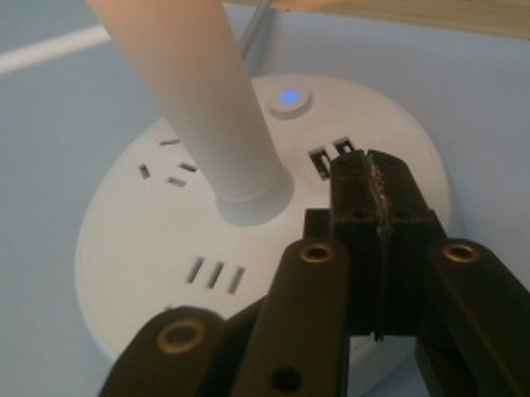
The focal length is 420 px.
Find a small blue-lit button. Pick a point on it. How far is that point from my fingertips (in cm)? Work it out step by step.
Where the fingertips would meet: at (356, 189), depth ≈ 11.2 cm
Small blue-lit button: at (291, 99), depth ≈ 15.1 cm
Forward = object depth − fingertip depth = 15.1 − 11.2 = 3.9 cm
Right of the fingertips ≈ -2.0 cm
Down from the fingertips ≈ -3.0 cm
Distance = √(forward² + right² + down²) = √(3.9² + (-2.0)² + (-3.0)²) = 5.3 cm
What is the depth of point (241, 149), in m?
0.10
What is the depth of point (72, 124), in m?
0.22
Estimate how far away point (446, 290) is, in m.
0.06
